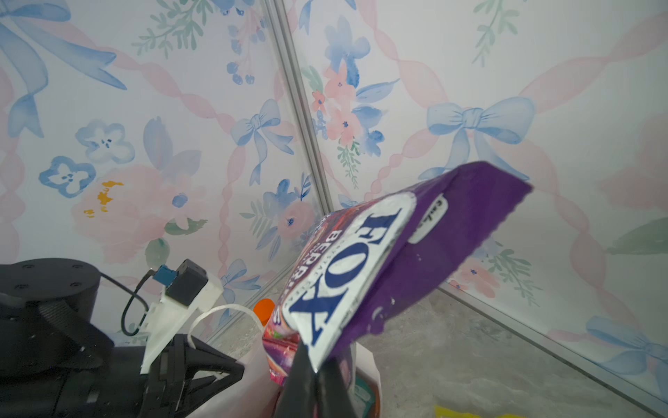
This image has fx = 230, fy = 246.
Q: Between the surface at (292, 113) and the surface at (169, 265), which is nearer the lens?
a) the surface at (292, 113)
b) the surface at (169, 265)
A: b
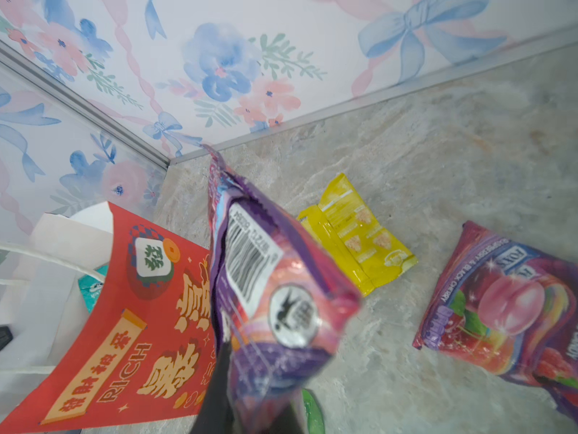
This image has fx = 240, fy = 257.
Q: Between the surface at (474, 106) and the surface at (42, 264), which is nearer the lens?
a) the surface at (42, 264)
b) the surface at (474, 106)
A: a
